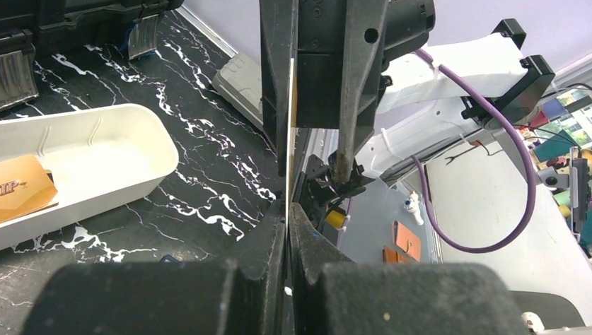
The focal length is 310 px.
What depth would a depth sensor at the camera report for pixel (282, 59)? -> About 16.4 cm
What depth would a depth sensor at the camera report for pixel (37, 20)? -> About 30.6 cm
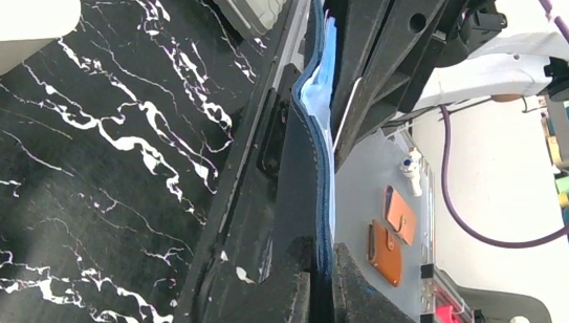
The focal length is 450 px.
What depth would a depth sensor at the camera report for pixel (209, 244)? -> About 45.2 cm
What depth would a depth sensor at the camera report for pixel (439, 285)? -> About 89.6 cm
